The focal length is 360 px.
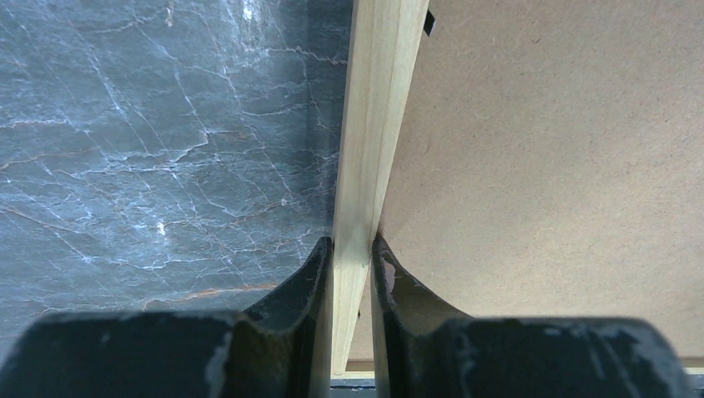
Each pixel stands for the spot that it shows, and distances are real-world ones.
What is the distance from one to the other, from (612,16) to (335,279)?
0.128 metres

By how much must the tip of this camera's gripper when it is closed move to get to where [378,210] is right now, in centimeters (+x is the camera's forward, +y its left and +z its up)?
(-1.9, -1.0, 1.5)

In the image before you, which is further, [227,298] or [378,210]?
[227,298]

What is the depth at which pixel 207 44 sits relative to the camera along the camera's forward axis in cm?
9.5

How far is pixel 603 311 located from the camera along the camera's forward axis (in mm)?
203

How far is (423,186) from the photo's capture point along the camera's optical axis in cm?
12.7

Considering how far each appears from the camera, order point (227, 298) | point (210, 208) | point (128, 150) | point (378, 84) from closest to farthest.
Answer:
point (378, 84) < point (128, 150) < point (210, 208) < point (227, 298)

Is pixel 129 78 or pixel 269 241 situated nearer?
pixel 129 78

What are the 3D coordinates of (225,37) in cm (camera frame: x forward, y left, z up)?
(9.3, 3.5, 4.3)

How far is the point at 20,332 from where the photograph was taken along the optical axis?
0.210 m

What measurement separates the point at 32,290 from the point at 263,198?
14.2 centimetres

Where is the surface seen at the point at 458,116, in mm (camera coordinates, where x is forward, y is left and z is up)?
(107, -30, 25)

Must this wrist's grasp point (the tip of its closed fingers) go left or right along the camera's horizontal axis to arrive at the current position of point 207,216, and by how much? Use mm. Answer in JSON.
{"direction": "left", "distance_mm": 58}

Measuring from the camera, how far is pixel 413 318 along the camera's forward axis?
7.0cm

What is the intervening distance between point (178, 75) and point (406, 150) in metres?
0.071

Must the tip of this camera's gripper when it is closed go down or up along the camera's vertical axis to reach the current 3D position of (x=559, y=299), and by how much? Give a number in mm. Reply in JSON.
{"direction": "down", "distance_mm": 35}

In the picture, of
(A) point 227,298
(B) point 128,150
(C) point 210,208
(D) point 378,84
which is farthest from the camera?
(A) point 227,298

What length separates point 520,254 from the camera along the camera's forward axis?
0.521 feet

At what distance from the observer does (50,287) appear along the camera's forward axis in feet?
0.581

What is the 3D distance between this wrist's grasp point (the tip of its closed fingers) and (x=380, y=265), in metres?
0.043

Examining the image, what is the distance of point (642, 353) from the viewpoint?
0.031 meters

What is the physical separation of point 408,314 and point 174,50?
9.0cm

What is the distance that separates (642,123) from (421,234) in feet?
0.267

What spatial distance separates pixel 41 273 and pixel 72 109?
10.8 cm

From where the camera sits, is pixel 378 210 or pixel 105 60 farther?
pixel 378 210

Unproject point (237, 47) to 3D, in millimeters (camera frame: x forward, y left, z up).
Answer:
(95, 32, 41)

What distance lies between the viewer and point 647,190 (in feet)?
0.435
